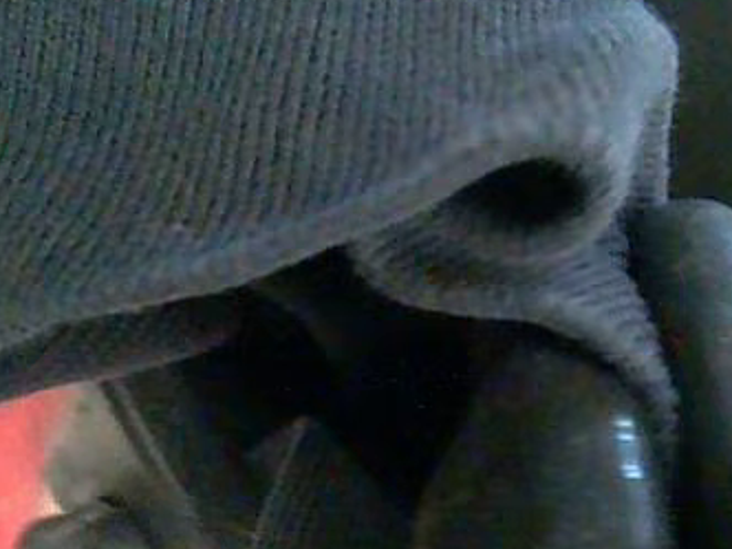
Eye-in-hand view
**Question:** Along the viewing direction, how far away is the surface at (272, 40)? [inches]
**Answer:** 2.5 inches

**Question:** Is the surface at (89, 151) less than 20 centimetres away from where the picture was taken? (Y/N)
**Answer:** Y

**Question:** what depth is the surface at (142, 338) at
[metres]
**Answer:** 0.078 metres

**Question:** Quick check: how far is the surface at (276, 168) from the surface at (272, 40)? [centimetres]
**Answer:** 0.9 centimetres

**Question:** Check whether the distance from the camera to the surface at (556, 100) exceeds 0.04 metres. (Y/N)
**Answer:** Y

